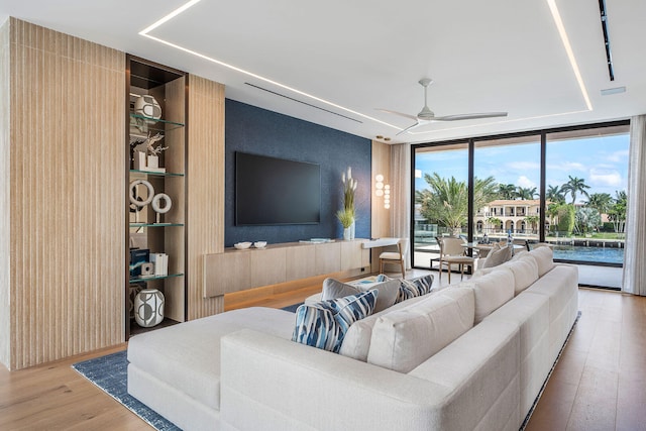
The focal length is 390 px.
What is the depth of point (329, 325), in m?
1.678
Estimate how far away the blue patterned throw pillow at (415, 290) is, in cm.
244.7
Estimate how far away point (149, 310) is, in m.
3.809
